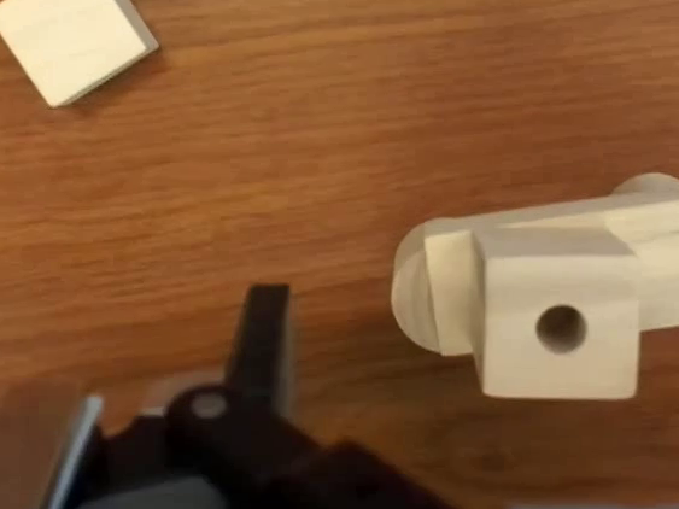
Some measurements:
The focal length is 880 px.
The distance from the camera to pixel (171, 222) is 25.3 cm.
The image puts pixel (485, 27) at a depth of 23.2 cm.
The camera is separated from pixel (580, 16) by 22.9 cm.
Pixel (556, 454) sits 25.7 cm from the camera.
